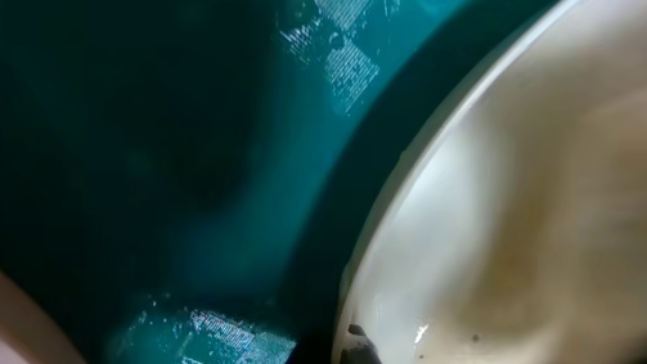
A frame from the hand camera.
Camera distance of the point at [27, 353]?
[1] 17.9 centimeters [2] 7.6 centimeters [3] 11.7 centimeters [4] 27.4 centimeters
2
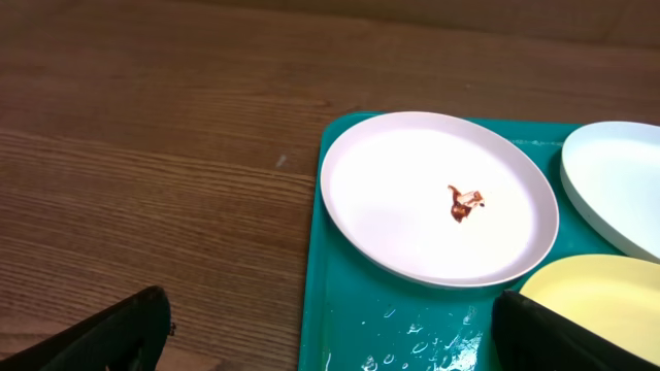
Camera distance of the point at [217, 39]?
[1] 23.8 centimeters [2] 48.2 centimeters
2
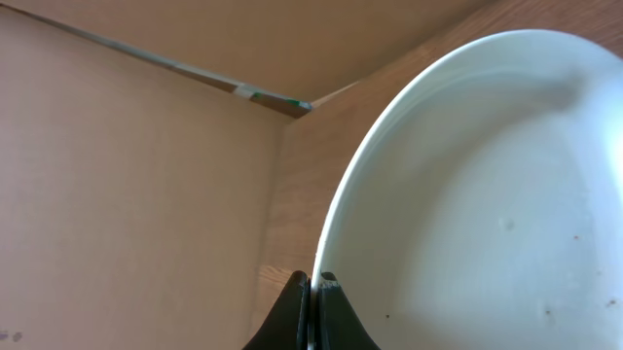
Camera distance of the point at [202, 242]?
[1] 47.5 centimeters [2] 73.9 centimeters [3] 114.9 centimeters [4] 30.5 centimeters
2
